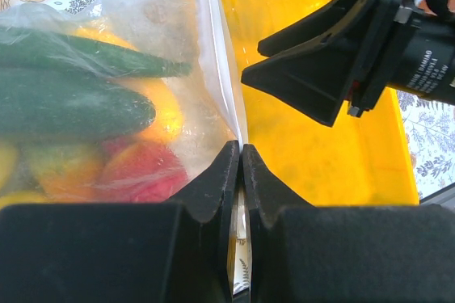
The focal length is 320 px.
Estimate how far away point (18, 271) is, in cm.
2.9
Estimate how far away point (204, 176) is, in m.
0.10
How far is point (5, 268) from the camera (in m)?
0.03
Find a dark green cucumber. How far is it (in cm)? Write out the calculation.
Location: (36, 104)
Endpoints: (73, 74), (73, 138)
Size in pixels = 138 - 74 = 64 px
Real size ≈ 4.2 cm
Depth = focal length * real size / size in pixels = 320 * 4.2 / 64 = 21.0 cm
